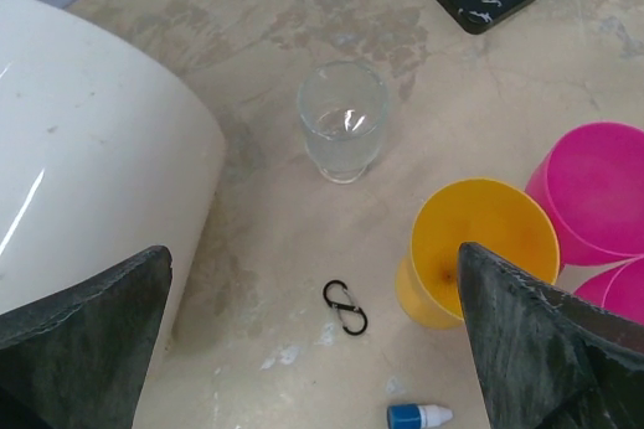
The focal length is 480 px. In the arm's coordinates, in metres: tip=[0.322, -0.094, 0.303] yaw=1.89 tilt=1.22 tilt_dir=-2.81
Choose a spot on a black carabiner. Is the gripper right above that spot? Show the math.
Black carabiner: at (336, 306)
Where the gripper would land: (341, 331)
Gap right in the picture: about -0.003 m
Gap up in the picture: about 0.020 m
Picture right, in the arm's axes = (cos(yaw), sin(yaw)) = (cos(1.89), sin(1.89)) = (-0.314, 0.949)
Picture up, in the arm's axes = (-sin(yaw), cos(yaw)) = (-0.949, -0.314)
Move = gap right * picture right + gap up * picture up = -0.003 * (-0.314, 0.949) + 0.020 * (-0.949, -0.314) = (-0.018, -0.009) m
Target = tip + move = (0.322, -0.094) + (-0.018, -0.009) = (0.304, -0.103) m
Distance to move = sqrt((-0.018)^2 + (-0.009)^2) = 0.02012 m
Lined up (within 0.02 m)? 0.02012 >= 0.02, so no
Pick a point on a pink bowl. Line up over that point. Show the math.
Pink bowl: at (612, 190)
Where the gripper would land: (341, 331)
Gap right in the picture: about 0.191 m
Gap up in the picture: about 0.081 m
Picture right, in the arm's axes = (cos(yaw), sin(yaw)) = (cos(1.89), sin(1.89)) = (-0.314, 0.949)
Picture up, in the arm's axes = (-sin(yaw), cos(yaw)) = (-0.949, -0.314)
Move = gap right * picture right + gap up * picture up = 0.191 * (-0.314, 0.949) + 0.081 * (-0.949, -0.314) = (-0.137, 0.156) m
Target = tip + move = (0.322, -0.094) + (-0.137, 0.156) = (0.185, 0.062) m
Distance to move = sqrt((-0.137)^2 + 0.156^2) = 0.208 m
Already lined up (within 0.02 m)? 0.208 >= 0.02, so no
